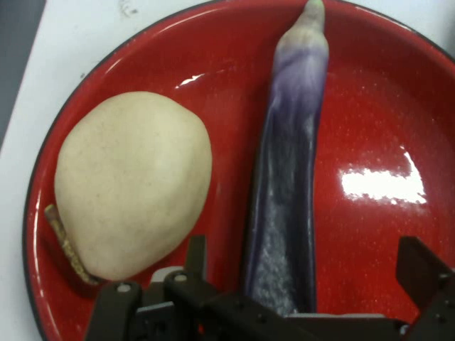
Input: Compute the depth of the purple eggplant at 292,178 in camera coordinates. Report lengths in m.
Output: Roughly 0.211 m.
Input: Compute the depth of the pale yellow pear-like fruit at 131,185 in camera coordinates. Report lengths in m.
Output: Roughly 0.190 m.
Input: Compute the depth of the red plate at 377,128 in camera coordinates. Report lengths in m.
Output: Roughly 0.254 m.
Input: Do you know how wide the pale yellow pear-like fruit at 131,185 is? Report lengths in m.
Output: Close to 0.085 m.
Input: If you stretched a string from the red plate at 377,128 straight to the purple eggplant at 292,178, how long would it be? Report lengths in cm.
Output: roughly 7.6 cm
